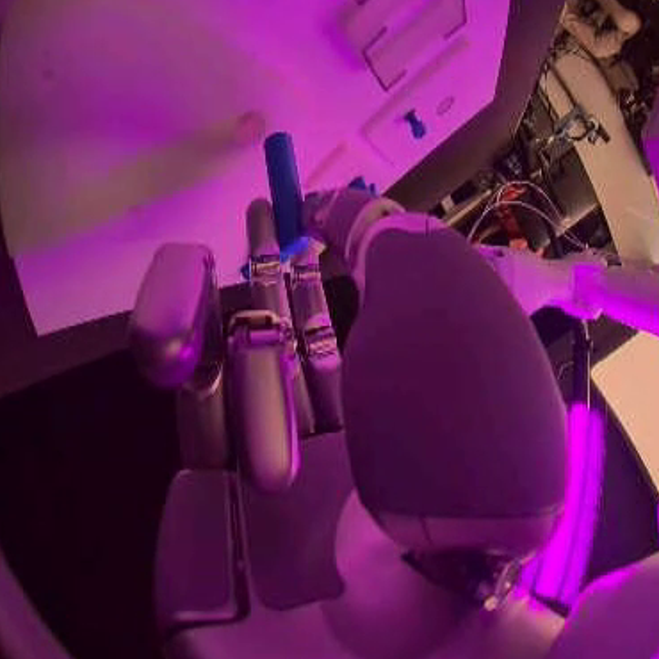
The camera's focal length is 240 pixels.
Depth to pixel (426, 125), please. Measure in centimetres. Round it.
Approximately 20 cm
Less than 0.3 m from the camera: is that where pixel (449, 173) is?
No
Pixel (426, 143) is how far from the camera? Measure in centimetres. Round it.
Approximately 25 cm
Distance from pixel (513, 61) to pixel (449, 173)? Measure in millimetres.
Approximately 274 mm
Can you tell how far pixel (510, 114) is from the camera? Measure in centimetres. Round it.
Approximately 29 cm
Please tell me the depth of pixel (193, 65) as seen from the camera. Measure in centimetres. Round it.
Approximately 7 cm
